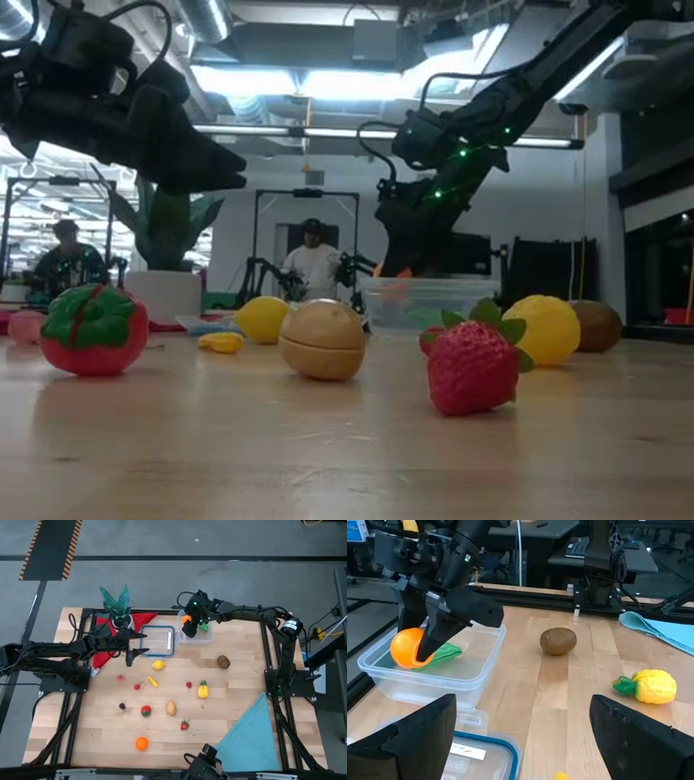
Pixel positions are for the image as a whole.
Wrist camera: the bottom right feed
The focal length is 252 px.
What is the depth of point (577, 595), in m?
0.654
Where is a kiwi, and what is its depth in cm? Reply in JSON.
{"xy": [558, 640], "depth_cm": 43.3}
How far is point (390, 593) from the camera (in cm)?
312.9
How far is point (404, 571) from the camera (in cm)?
26.8
